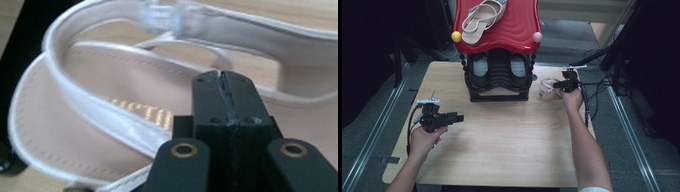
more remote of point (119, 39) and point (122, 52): Point (119, 39)
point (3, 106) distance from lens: 19.5cm
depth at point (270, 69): 16.3cm
